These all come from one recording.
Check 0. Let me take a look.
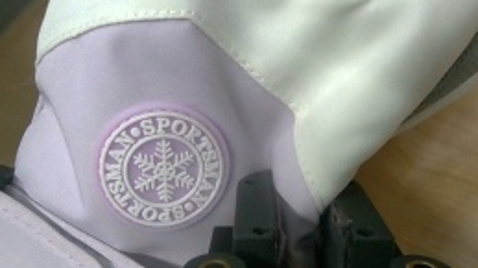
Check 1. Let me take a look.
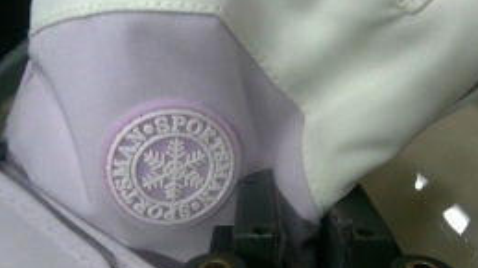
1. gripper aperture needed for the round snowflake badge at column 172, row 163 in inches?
around 1.1 inches
